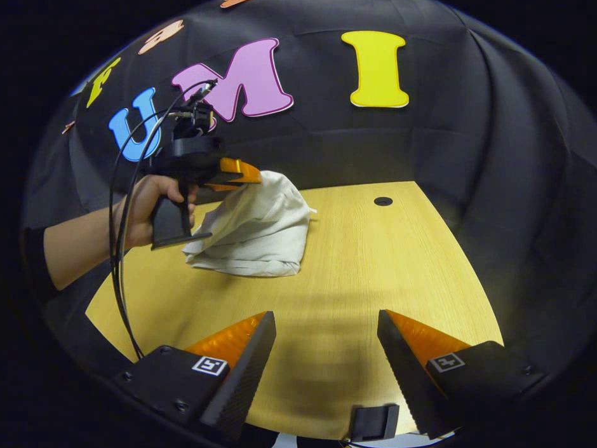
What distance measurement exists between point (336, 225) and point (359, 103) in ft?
1.305

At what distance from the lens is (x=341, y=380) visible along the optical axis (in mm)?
193

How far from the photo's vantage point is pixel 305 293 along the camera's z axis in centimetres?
35.3

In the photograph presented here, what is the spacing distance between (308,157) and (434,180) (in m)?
0.441

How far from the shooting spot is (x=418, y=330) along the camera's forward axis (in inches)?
3.73

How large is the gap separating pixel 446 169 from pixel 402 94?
0.316 meters

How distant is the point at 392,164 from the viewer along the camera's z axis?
0.596 m

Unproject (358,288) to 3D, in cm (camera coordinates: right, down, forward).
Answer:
(10.5, 13.1, 33.4)

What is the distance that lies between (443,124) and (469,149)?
11.9cm

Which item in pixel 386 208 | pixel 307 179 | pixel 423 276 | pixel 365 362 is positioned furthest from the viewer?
pixel 307 179

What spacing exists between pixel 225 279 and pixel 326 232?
0.275m

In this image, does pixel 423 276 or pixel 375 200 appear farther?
pixel 375 200

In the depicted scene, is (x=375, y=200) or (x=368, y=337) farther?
(x=375, y=200)

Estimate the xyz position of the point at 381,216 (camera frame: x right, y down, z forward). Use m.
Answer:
(0.219, -0.024, 0.504)

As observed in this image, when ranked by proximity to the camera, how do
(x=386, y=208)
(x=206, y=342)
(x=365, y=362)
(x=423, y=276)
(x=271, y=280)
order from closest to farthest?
1. (x=206, y=342)
2. (x=365, y=362)
3. (x=423, y=276)
4. (x=271, y=280)
5. (x=386, y=208)

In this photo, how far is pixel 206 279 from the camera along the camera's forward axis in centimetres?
44.5

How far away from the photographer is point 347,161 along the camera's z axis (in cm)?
61.4

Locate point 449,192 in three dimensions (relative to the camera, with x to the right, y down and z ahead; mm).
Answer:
(519, -128, 551)

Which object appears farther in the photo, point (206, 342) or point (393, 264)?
point (393, 264)

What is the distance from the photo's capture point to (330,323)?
11.25 inches

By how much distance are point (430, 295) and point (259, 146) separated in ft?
2.096

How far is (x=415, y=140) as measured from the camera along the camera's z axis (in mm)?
508

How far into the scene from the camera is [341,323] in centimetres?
28.1
